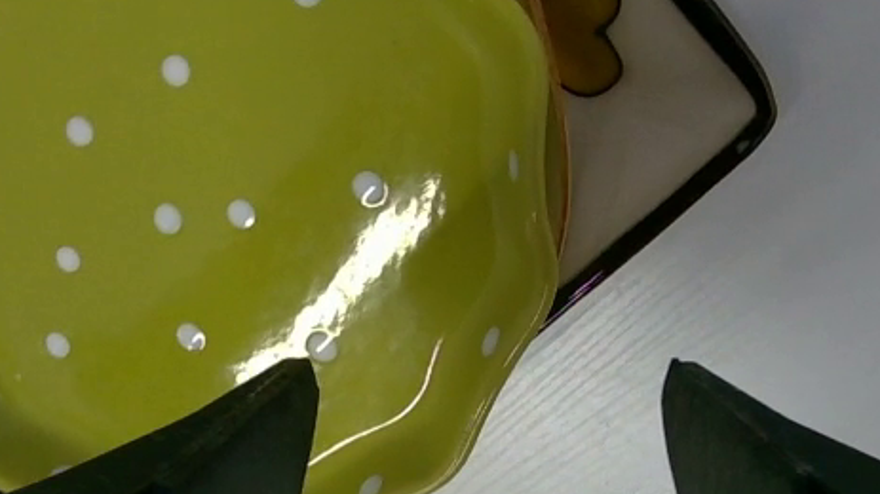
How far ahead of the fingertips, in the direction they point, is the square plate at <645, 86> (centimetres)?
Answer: around 7.3 cm
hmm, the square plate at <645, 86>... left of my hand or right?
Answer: right
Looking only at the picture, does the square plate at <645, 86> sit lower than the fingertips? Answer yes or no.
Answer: no
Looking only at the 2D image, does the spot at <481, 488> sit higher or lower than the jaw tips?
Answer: lower
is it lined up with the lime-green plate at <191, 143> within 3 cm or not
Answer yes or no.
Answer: no
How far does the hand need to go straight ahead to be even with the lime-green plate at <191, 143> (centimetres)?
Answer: around 5.9 cm
